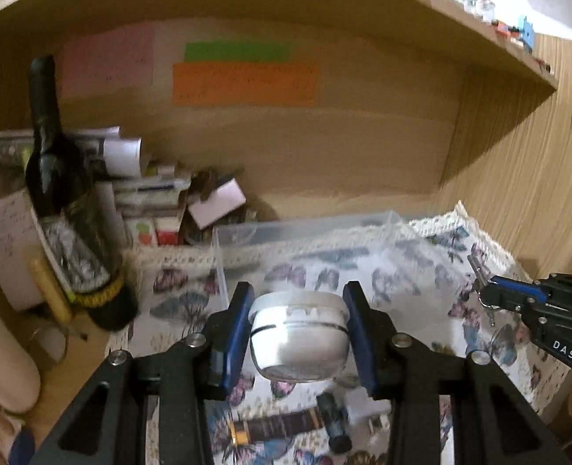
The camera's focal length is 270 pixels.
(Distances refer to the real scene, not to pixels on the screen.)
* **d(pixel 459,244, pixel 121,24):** 0.658 m.
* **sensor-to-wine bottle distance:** 0.173 m.
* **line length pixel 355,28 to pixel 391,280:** 0.363 m.
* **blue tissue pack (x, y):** Not in view.
